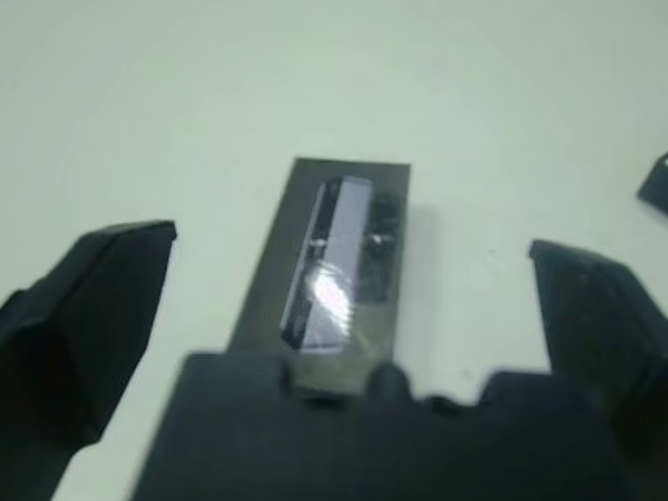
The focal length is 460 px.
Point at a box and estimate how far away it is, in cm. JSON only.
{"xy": [319, 309], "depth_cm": 15.3}
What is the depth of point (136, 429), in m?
0.158
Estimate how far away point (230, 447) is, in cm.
4.8
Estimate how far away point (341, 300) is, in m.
0.156
